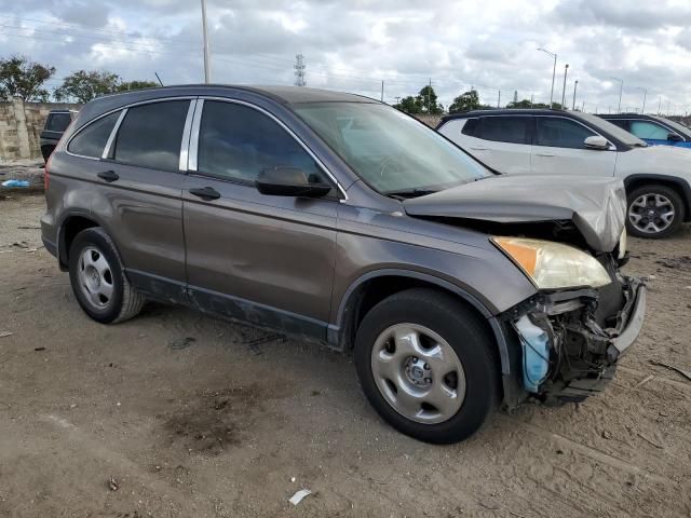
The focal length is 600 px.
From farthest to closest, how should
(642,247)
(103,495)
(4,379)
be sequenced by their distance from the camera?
(642,247) > (4,379) > (103,495)

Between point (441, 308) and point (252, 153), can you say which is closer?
point (441, 308)

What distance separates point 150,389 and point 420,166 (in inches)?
88.4

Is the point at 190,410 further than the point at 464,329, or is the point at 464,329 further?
the point at 190,410

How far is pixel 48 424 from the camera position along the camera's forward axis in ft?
11.2

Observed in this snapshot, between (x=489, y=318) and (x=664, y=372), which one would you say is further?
(x=664, y=372)

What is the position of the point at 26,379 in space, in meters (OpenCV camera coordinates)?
(-2.14, 0.81, 4.01)

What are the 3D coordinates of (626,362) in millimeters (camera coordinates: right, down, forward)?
(1951, 715, 4152)

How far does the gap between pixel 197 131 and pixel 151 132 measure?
1.66 feet

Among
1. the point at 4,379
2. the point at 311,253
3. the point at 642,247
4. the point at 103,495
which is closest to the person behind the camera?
the point at 103,495

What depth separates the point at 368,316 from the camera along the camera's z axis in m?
3.21

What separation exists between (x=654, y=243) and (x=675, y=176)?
3.13ft

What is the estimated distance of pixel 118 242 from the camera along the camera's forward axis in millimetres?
4496

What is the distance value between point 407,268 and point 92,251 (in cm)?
291

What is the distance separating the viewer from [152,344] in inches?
180

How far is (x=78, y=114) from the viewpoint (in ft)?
16.6

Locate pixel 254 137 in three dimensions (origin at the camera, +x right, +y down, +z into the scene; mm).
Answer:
(-571, -760, 3744)

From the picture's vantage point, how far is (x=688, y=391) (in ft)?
12.2

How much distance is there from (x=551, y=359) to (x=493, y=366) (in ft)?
0.88

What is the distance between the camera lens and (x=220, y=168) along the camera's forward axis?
12.7 ft

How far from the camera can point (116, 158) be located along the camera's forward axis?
4.53 meters

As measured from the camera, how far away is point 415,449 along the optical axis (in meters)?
3.15

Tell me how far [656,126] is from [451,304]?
10.9 meters
